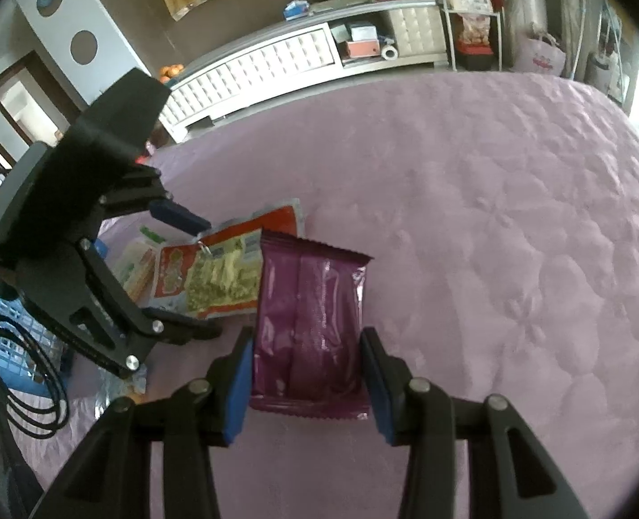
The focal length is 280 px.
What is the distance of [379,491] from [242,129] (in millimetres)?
374

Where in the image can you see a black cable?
(62, 404)

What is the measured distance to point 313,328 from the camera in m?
0.11

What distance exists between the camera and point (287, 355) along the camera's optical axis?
103 mm

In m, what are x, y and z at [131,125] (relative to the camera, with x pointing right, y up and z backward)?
(-0.065, 0.047, -0.071)

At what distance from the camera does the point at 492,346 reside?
0.378 feet

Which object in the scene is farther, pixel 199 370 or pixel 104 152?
pixel 199 370

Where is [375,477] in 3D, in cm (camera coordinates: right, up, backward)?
(2.8, -10.5, -10.0)

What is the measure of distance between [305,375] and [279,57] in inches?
56.30

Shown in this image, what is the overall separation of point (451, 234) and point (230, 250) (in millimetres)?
154

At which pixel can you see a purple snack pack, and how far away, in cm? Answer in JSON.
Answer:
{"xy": [307, 317], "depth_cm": 11.0}

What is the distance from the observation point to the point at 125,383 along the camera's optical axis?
0.16 m

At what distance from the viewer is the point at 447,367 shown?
11.8cm

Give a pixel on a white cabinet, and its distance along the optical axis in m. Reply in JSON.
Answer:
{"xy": [262, 66], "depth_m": 1.104}

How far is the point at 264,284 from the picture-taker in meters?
0.12

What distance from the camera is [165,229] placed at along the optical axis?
25.3 cm

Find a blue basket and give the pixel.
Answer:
(27, 383)

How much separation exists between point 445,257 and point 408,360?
0.206 ft

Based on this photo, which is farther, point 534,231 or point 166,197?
point 166,197

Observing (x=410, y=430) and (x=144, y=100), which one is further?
(x=144, y=100)

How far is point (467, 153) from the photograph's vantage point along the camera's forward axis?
0.596 ft

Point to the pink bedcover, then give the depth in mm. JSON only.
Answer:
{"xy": [486, 227], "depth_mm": 148}
